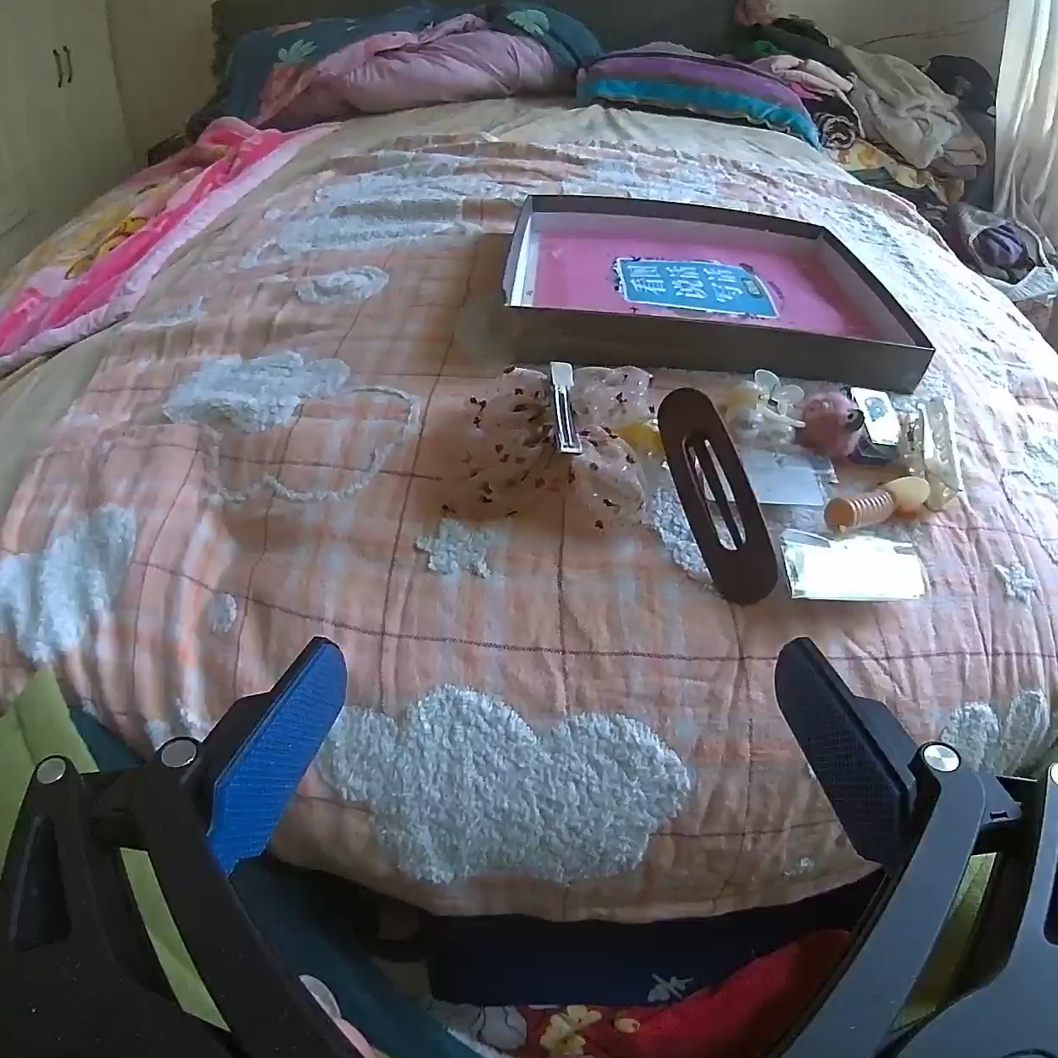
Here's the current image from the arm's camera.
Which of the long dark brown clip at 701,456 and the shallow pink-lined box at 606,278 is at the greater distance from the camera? shallow pink-lined box
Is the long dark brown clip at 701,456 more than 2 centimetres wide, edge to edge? yes
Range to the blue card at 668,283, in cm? 37.9
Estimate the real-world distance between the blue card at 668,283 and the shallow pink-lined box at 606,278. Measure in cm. 4.8
